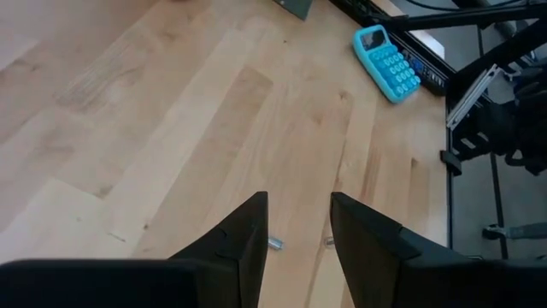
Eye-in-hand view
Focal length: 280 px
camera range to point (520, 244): 2042 millimetres.
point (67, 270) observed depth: 34 millimetres.
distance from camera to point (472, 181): 2091 millimetres.
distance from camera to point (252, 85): 390 millimetres.
